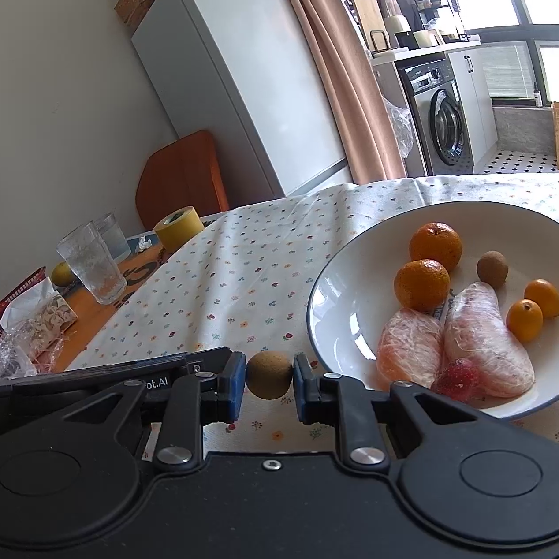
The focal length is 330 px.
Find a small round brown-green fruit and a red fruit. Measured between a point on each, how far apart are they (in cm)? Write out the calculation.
Small round brown-green fruit: pixel (270, 369), depth ≈ 12.6 cm
Red fruit: pixel (459, 381), depth ≈ 12.9 cm
Difference across the image ≈ 8.7 cm
Depth difference = 12.9 - 12.6 = 0.3 cm
Total distance = √(difference across the image² + depth difference²) = √(8.7² + 0.3²) = 8.7 cm
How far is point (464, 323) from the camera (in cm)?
16.3
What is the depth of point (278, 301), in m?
0.301
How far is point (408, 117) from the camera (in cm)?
122.0
